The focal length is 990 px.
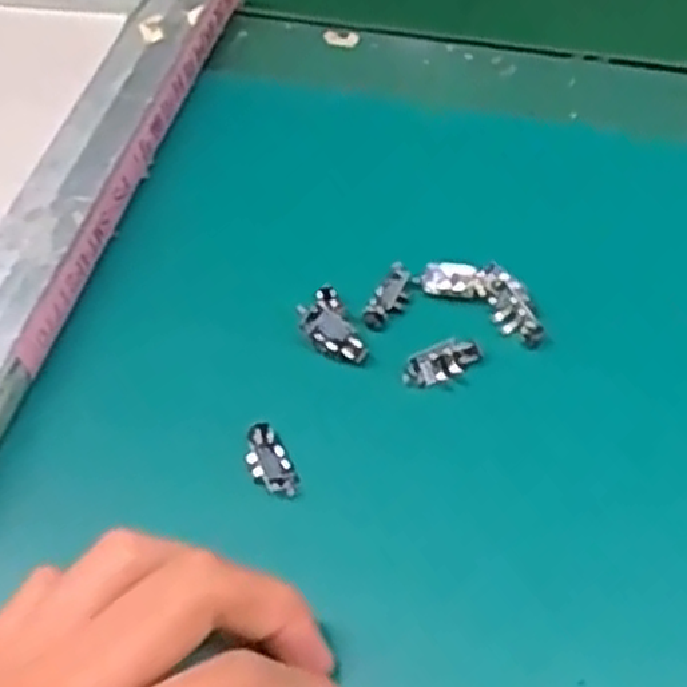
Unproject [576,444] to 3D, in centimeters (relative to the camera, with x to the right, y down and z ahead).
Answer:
(7.6, 3.3, 32.3)

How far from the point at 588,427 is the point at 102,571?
160 millimetres

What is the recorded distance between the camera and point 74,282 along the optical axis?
353mm

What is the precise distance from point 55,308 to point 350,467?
11.7 centimetres

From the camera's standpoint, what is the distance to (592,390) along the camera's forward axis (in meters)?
0.328

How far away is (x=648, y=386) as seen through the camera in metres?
0.330

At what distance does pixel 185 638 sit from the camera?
0.791ft

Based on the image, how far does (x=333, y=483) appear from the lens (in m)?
0.311

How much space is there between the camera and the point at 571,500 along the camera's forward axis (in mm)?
319

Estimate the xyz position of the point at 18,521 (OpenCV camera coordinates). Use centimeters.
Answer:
(-10.2, 5.6, 31.9)

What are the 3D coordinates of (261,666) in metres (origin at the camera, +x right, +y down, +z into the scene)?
(-0.019, 0.074, 0.233)

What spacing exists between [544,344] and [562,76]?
0.439 feet

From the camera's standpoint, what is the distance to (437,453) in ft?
1.041

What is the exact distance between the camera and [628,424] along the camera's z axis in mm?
326

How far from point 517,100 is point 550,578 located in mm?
189

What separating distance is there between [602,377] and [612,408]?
0.011 meters

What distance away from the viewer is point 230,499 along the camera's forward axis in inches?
12.13

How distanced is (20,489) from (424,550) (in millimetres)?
130
